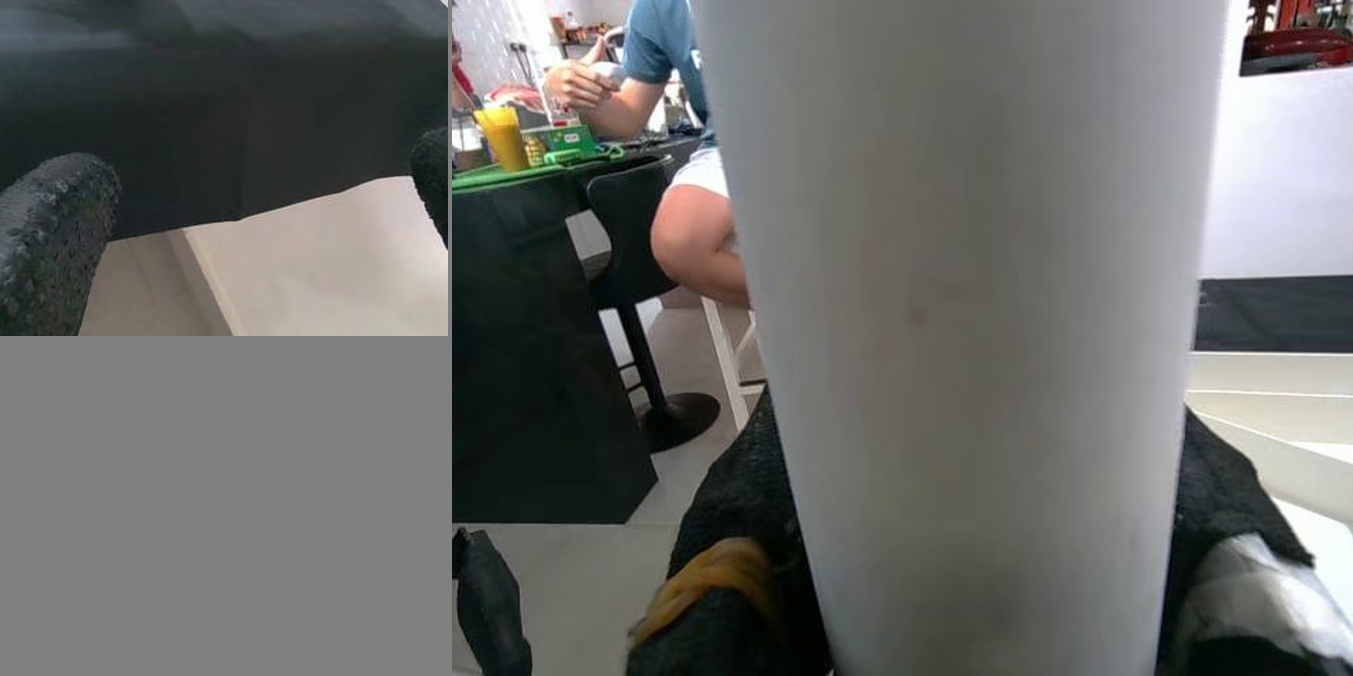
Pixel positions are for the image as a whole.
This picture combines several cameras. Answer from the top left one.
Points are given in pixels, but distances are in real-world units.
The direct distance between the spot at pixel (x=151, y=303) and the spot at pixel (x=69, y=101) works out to 699 millimetres.
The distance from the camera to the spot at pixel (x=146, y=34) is 257 millimetres.
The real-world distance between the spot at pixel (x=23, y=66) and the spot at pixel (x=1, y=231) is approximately 184 millimetres.
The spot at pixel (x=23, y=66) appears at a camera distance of 233 millimetres.
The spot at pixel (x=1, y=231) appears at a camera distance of 69 millimetres.
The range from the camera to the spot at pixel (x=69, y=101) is 253 millimetres.
